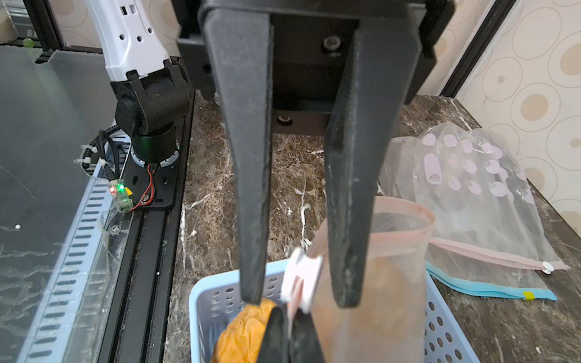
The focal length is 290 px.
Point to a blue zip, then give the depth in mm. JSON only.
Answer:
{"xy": [491, 287], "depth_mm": 430}

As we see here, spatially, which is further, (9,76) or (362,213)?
(9,76)

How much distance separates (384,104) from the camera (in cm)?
8.6

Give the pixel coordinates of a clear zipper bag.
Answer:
[372,323]

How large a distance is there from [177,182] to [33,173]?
0.194 metres

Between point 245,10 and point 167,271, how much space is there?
0.344 m

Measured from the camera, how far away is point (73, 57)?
1.900ft

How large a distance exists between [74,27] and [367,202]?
30.00 inches

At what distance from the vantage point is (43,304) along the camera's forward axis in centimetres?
31.3

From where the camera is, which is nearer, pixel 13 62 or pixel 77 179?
pixel 77 179

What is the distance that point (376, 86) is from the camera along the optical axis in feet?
0.282

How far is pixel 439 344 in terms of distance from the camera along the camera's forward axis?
0.321 meters

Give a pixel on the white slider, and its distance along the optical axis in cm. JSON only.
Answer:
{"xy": [302, 279], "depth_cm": 9.1}

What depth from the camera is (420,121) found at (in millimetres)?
692

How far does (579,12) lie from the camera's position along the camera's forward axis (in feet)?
1.807

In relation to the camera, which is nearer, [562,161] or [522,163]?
[562,161]

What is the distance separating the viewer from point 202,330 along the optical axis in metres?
0.306

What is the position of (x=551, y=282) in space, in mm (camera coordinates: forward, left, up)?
(467, -415, -147)

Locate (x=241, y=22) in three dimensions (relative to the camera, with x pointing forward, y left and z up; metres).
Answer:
(0.085, 0.015, 0.046)

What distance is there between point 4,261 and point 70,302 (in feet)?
0.306
